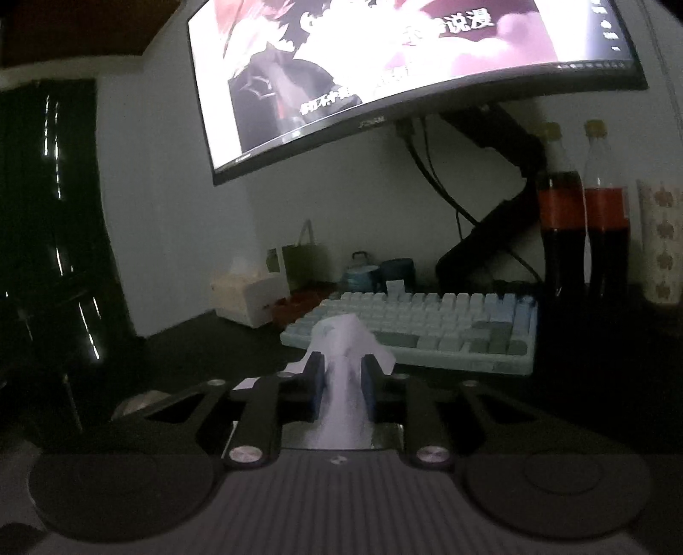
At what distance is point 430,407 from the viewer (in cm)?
7.5

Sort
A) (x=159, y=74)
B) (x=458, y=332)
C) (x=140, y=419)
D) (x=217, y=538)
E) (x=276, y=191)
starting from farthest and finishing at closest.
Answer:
(x=159, y=74) → (x=276, y=191) → (x=458, y=332) → (x=140, y=419) → (x=217, y=538)

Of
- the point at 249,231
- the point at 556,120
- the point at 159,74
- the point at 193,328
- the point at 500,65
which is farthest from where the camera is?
the point at 159,74

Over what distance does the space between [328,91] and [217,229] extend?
2.421 feet

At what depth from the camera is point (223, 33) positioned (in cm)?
37.1

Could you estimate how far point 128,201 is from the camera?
1.108 metres

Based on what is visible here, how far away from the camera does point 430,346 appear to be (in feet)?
1.004

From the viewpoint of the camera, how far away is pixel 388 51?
26.7 cm

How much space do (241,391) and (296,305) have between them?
409mm

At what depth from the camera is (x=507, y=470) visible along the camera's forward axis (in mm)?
46

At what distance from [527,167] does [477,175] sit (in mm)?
95

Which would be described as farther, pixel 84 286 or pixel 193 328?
pixel 84 286

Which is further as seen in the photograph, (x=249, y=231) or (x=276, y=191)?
(x=249, y=231)

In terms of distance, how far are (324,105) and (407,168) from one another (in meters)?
0.271

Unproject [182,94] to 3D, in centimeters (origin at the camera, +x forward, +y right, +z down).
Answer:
(90.4, -56.6, -68.3)

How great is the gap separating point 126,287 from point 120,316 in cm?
12.6

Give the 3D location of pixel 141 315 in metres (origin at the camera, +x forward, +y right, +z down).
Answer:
(1.175, -0.840, 0.136)

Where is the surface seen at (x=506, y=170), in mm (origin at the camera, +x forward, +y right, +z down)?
(449, 277, -185)

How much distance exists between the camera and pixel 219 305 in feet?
1.914

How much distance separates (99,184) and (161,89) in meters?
0.474

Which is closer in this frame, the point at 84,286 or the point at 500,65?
the point at 500,65

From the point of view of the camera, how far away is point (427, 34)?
23.7 centimetres

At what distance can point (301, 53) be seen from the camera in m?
0.321
